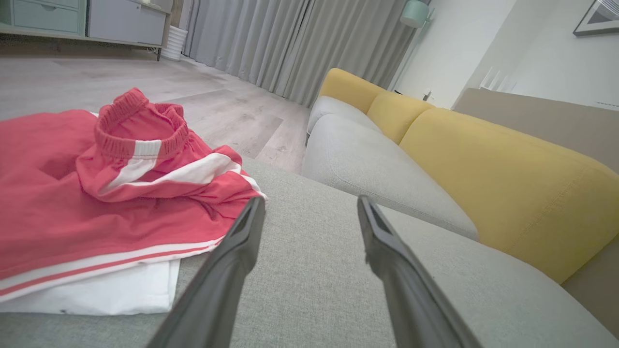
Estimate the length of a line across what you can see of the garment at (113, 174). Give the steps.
True size ≈ 12.6 cm
Edge pixels: (99, 114), (135, 264)
Size in pixels = √((135 - 99)² + (264 - 114)²) = 154 px
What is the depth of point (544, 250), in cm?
67.7
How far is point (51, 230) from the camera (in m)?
0.143
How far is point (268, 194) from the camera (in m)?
0.346
